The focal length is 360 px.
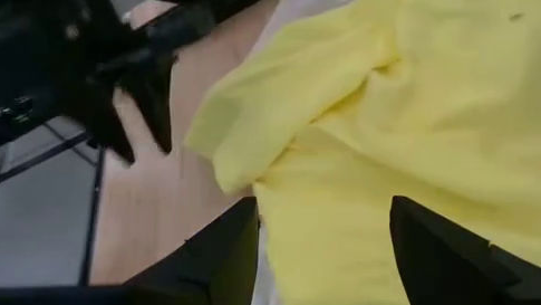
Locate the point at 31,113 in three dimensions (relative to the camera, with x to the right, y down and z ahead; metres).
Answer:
(-0.416, -0.068, 0.662)

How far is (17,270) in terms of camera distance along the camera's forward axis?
1798 mm

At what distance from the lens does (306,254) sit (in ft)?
0.797

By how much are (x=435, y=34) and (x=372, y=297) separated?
222mm

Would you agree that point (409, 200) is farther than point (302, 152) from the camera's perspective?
No

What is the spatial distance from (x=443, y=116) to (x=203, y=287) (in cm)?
25.9

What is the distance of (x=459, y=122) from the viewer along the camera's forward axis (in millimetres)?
263

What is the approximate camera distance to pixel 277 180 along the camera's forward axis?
309 mm

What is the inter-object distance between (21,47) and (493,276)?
9.94 inches

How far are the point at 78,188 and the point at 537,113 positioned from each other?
2.011 m

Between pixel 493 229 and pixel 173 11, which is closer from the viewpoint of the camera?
pixel 493 229

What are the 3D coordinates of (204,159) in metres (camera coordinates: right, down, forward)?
(-0.074, 0.008, 0.422)

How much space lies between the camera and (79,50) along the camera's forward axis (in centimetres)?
24.7

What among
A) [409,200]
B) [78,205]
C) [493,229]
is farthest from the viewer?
[78,205]

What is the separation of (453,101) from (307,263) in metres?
0.166

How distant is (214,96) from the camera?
1.252 feet

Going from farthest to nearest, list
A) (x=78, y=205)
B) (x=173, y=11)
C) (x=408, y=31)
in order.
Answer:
(x=78, y=205), (x=173, y=11), (x=408, y=31)

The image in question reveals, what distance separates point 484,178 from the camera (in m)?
0.242

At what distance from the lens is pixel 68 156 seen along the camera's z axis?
2.060 m

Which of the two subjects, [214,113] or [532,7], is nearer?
[532,7]

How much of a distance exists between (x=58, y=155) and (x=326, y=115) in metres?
2.180

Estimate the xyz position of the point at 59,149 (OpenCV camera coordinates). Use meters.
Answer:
(-1.189, -0.019, 2.132)

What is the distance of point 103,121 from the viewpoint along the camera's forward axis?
287 mm
